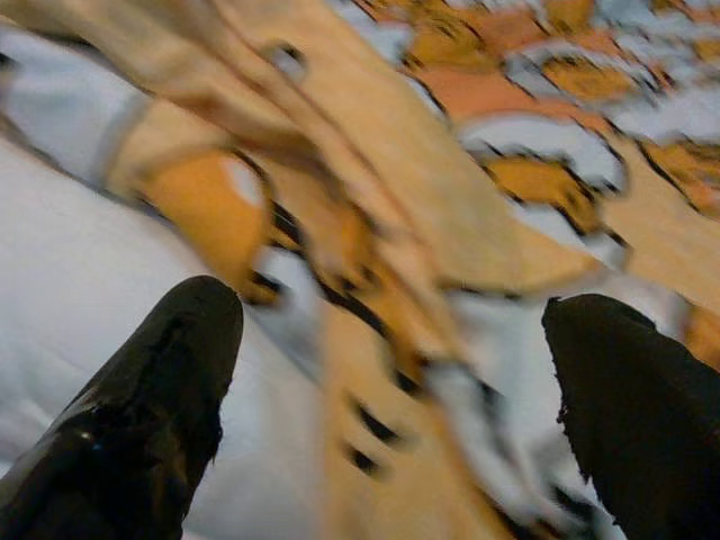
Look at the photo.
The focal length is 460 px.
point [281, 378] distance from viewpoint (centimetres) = 23.8
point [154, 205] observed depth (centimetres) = 29.8
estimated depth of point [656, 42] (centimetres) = 64.4
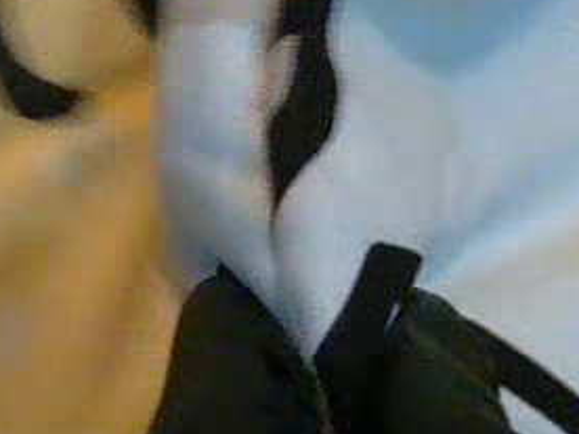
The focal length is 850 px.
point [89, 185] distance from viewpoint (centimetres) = 10.9
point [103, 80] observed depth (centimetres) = 10.9
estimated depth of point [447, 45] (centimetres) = 11.5
